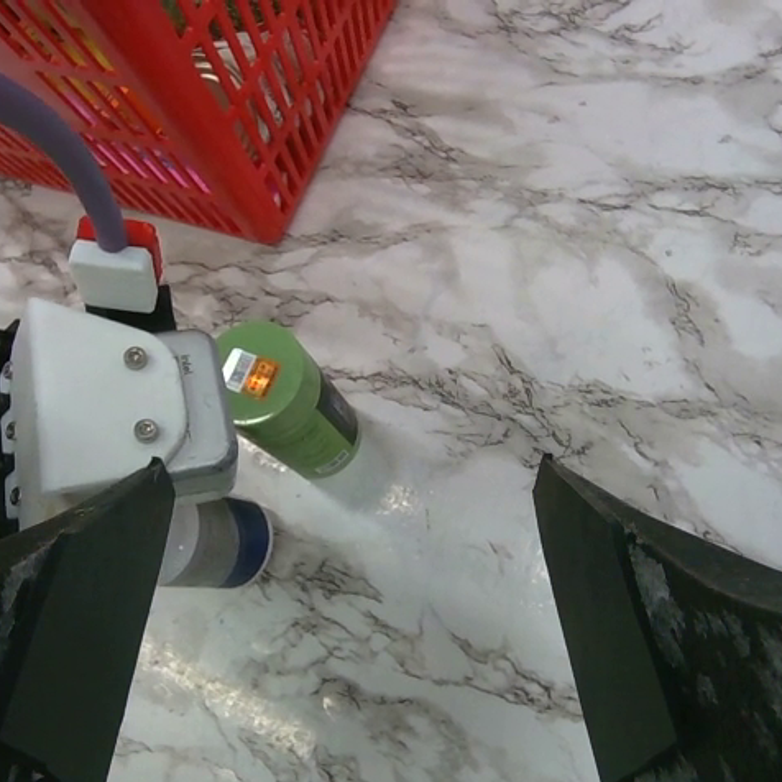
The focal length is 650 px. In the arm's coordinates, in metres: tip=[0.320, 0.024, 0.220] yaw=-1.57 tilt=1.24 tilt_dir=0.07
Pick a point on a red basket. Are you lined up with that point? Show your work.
Red basket: pixel (206, 105)
Going straight down, the gripper lands at: (443, 573)
Offset right in the picture ≈ -0.085 m
Offset up in the picture ≈ 0.196 m
Picture right, in the arm's axes = (cos(yaw), sin(yaw)) = (cos(-1.57), sin(-1.57)) = (0.001, -1.000)
Picture up, in the arm's axes = (-sin(yaw), cos(yaw)) = (1.000, 0.001)
Move = offset right × picture right + offset up × picture up = -0.085 × (0.001, -1.000) + 0.196 × (1.000, 0.001) = (0.196, 0.085) m
Target = tip + move = (0.320, 0.024) + (0.196, 0.085) = (0.516, 0.109) m
Distance to move = √(0.196² + 0.085²) = 0.214 m
Lined up (within 0.02 m)? 0.214 ≥ 0.02, so no
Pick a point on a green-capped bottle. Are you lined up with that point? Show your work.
Green-capped bottle: pixel (286, 406)
Going straight down, the gripper lands at: (443, 573)
Offset right in the picture ≈ -0.052 m
Offset up in the picture ≈ 0.059 m
Picture right, in the arm's axes = (cos(yaw), sin(yaw)) = (cos(-1.57), sin(-1.57)) = (0.001, -1.000)
Picture up, in the arm's axes = (-sin(yaw), cos(yaw)) = (1.000, 0.001)
Move = offset right × picture right + offset up × picture up = -0.052 × (0.001, -1.000) + 0.059 × (1.000, 0.001) = (0.059, 0.052) m
Target = tip + move = (0.320, 0.024) + (0.059, 0.052) = (0.379, 0.076) m
Distance to move = √(0.059² + 0.052²) = 0.079 m
Lined up (within 0.02 m)? 0.079 ≥ 0.02, so no
